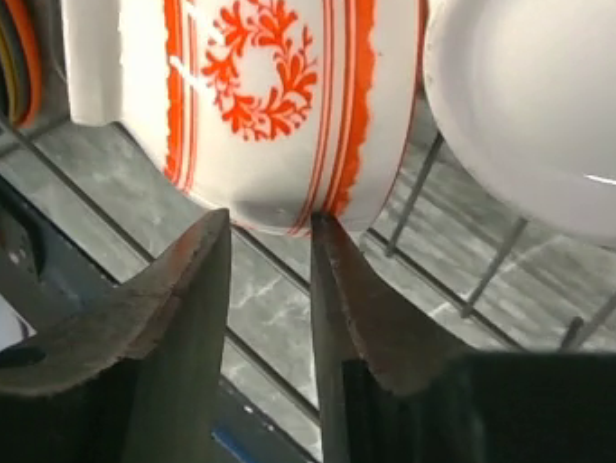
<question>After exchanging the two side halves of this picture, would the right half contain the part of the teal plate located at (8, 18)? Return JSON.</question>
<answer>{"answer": "yes"}</answer>
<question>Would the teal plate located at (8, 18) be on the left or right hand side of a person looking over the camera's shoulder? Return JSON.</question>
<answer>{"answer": "left"}</answer>
